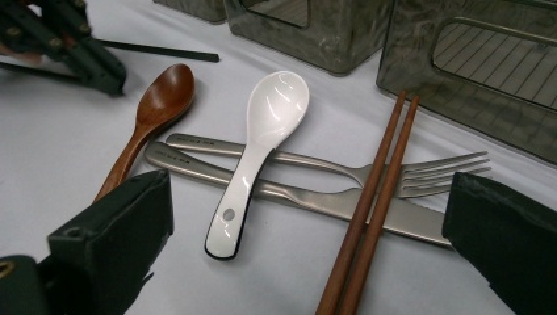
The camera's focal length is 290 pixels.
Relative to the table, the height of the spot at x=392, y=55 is 0.031 m.
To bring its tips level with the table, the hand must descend 0.046 m.
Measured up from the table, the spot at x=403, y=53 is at 0.035 m.
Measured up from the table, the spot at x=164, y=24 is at 0.000 m.
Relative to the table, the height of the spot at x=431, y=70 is 0.030 m.
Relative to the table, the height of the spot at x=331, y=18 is 0.045 m.
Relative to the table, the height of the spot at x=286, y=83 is 0.019 m.
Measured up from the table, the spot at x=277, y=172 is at 0.000 m.
